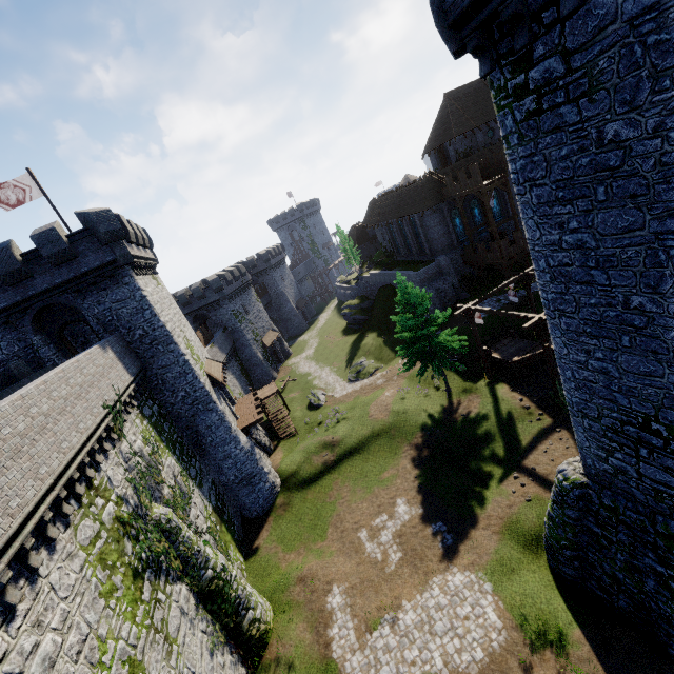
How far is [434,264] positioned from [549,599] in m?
33.0

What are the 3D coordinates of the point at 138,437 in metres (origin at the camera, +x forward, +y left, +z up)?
(17.44, 10.27, -5.20)

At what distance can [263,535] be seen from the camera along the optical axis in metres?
23.5

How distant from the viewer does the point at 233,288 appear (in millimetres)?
48844

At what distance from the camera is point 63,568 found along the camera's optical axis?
9.39 metres

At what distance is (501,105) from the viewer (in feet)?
26.2

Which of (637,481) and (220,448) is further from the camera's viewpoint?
(220,448)

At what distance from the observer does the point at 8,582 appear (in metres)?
7.85

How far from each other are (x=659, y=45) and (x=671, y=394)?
6967mm

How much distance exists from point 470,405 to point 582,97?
73.4 ft

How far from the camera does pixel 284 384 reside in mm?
46656

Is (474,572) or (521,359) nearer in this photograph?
(474,572)

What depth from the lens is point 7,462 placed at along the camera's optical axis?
8.88 meters

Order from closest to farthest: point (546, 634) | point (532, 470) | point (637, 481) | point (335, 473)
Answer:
point (637, 481), point (546, 634), point (532, 470), point (335, 473)

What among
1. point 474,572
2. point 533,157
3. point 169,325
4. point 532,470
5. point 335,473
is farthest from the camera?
point 335,473

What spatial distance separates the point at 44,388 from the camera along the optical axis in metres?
11.8

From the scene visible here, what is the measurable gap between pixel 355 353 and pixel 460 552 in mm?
30716

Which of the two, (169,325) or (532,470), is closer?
(532,470)

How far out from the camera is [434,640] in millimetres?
13906

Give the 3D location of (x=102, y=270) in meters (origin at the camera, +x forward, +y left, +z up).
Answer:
(20.16, 14.01, 4.00)

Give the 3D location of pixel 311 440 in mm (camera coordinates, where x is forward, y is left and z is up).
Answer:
(30656, 2347, -9436)

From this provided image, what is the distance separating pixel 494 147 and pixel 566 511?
1733 inches

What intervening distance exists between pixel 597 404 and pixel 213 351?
3756 cm
